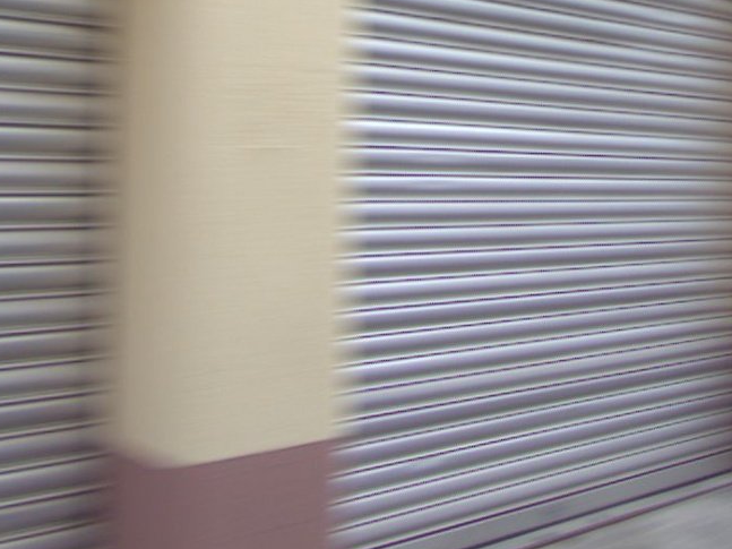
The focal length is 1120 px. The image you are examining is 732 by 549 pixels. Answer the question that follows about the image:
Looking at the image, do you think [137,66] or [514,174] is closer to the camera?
[137,66]

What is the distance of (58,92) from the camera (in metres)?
3.32

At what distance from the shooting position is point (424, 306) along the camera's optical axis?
421 centimetres

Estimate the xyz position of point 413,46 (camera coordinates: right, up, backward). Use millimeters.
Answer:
(176, 802, -4064)

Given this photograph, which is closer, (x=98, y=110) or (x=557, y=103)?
(x=98, y=110)

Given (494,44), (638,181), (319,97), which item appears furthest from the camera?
(638,181)

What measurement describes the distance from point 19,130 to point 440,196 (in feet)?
5.16

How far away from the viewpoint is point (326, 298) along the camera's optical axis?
3.93 metres

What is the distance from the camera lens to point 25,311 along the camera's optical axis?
334 centimetres

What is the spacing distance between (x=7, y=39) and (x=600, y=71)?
247 centimetres

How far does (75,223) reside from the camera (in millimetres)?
3424

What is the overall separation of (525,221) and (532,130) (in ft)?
1.16

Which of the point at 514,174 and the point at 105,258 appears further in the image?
the point at 514,174

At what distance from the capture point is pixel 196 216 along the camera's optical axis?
3166mm

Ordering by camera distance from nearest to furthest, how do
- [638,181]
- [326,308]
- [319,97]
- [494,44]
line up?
1. [319,97]
2. [326,308]
3. [494,44]
4. [638,181]

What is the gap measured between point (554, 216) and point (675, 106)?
959 millimetres

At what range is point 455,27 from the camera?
13.7ft

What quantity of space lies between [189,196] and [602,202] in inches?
88.1

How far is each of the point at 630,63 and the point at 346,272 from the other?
204 centimetres

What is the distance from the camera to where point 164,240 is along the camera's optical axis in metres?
3.30

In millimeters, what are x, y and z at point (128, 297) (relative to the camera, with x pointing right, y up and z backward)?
(-683, -55, -3412)

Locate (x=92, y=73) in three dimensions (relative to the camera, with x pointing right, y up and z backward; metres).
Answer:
(-0.80, 0.58, -3.40)

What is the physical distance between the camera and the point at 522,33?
4400 mm
